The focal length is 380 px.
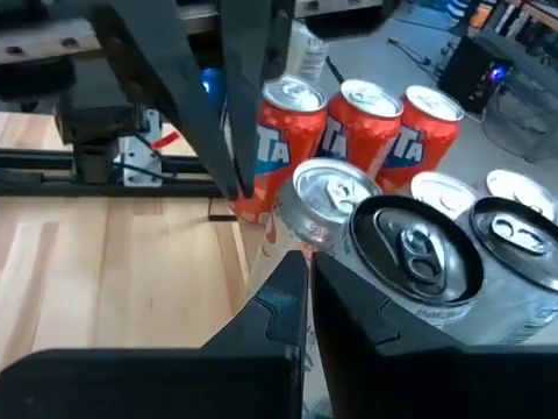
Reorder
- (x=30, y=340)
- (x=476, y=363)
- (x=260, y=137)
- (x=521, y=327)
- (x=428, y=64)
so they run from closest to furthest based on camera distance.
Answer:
(x=476, y=363), (x=521, y=327), (x=260, y=137), (x=30, y=340), (x=428, y=64)

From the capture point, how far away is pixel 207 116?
131mm

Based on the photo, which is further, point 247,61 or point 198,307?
point 198,307

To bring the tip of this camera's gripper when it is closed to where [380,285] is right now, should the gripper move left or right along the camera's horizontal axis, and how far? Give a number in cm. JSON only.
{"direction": "right", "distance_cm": 2.3}

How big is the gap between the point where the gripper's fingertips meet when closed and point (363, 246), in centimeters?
3.4

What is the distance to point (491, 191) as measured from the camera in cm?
24.8

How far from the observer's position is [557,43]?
120.60 inches

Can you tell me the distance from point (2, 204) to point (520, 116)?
368.6 cm

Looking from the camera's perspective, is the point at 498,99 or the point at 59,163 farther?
the point at 498,99

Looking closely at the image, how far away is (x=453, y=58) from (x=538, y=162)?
1.13 meters

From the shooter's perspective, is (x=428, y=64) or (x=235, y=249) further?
(x=428, y=64)

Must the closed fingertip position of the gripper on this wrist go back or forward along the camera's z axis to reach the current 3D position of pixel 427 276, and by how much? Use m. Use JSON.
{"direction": "forward", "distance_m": 0.023}

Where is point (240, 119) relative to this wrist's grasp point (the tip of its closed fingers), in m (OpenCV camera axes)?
(-0.024, -0.048, 0.021)

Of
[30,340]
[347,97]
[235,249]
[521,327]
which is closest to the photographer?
[521,327]

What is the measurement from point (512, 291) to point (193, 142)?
13.4 centimetres

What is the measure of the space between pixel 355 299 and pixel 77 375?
0.05 metres

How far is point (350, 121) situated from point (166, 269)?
0.952ft

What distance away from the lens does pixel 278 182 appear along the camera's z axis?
0.30 metres

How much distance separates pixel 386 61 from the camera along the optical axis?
3472 millimetres

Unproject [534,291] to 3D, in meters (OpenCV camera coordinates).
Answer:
(0.098, 0.031, 0.143)

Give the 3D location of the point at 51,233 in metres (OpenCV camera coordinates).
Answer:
(-0.276, 0.029, 0.454)

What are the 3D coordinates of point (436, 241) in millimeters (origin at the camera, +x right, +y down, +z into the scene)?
(61, 12, 146)

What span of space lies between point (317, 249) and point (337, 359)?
0.403 feet

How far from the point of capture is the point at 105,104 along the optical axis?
423 mm

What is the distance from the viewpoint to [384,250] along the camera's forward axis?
13.7cm

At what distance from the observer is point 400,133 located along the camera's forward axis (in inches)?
12.86

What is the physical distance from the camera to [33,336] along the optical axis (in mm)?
368
